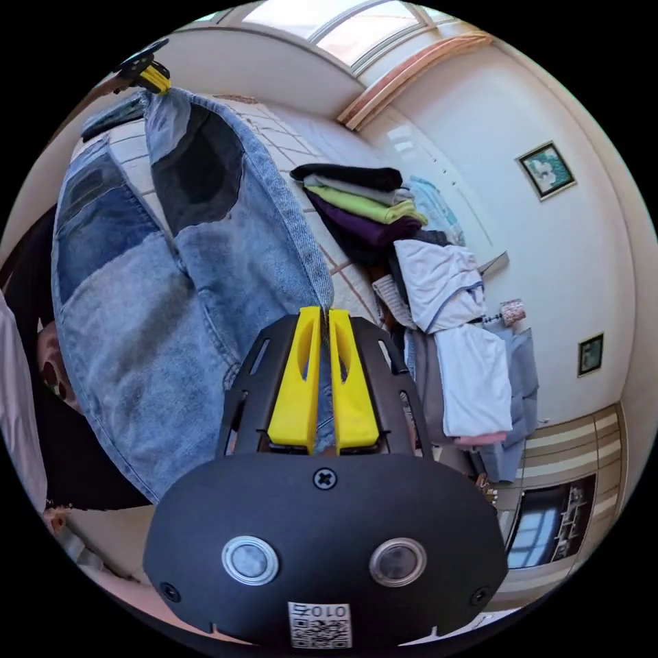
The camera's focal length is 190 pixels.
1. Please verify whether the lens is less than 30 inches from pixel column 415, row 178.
nope
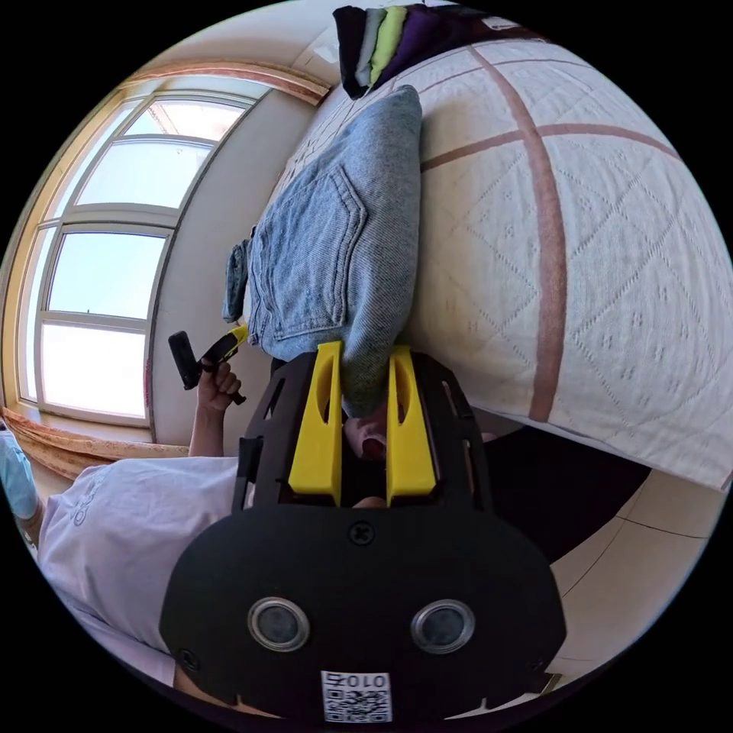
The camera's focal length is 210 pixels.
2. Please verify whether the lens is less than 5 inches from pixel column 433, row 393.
yep
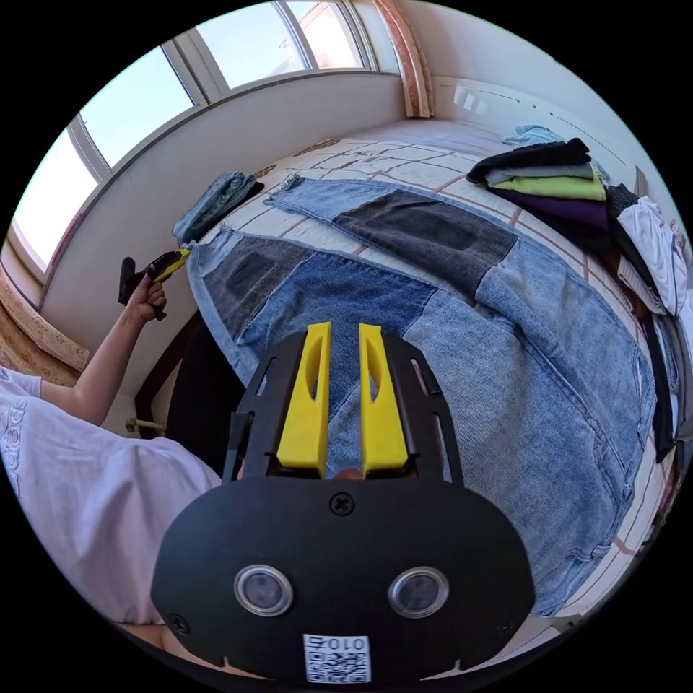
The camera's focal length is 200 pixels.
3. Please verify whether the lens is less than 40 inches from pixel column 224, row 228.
yep
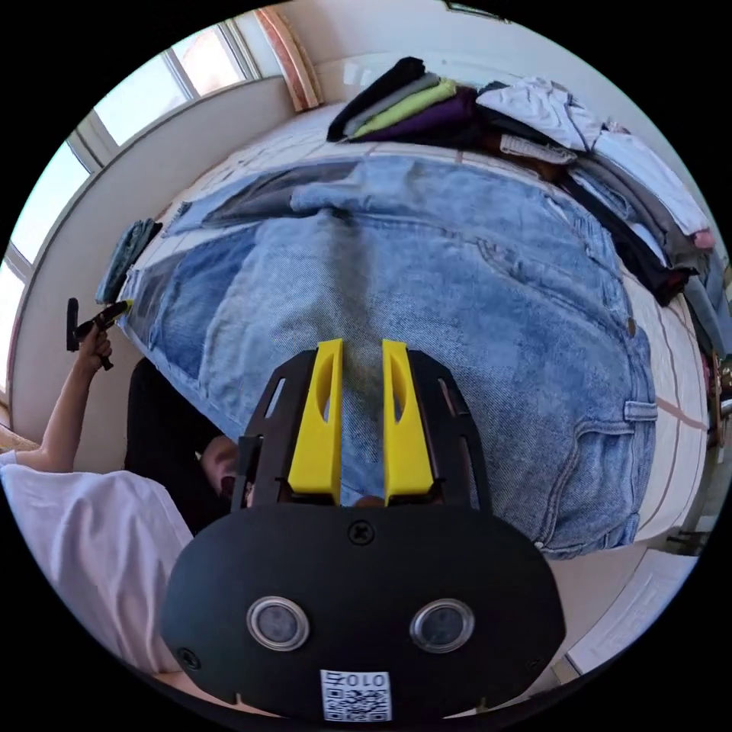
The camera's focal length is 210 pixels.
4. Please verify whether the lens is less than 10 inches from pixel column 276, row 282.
yep
